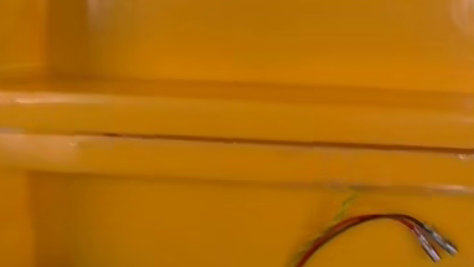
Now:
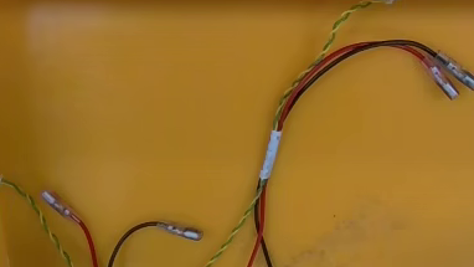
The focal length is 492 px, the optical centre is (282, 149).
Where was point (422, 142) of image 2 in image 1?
out of view
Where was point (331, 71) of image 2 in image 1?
[338, 236]
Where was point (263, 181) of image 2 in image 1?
out of view
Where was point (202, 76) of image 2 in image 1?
[231, 236]
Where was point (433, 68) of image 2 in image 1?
[421, 237]
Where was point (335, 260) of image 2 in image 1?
out of view
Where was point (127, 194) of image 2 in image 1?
out of view
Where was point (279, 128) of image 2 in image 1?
out of view
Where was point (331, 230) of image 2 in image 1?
out of view
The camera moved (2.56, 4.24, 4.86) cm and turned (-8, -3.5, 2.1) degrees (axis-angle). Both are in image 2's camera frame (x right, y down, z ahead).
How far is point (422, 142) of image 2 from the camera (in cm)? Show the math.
In image 1: out of view, so can't triangulate
Estimated depth ≈ 22.5 cm
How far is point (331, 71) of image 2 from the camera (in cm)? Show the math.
In image 1: (338, 236)
Lens distortion: small
Corrected for the turn = (338, 236) rotated by (8, 3.5, -2.1) degrees = (370, 164)
Disparity in y = 164 − 71 = 93 px
Pixels from centre = 164 − 149 = 15 px
Depth = (focal length × move down − pixels from centre × move ahead) ÷ disparity = (492 × 4.24 − 15 × 4.86) ÷ 93 = (2086.08 − 72.9) ÷ 93 = 2013.18 ÷ 93 = 21.6 cm
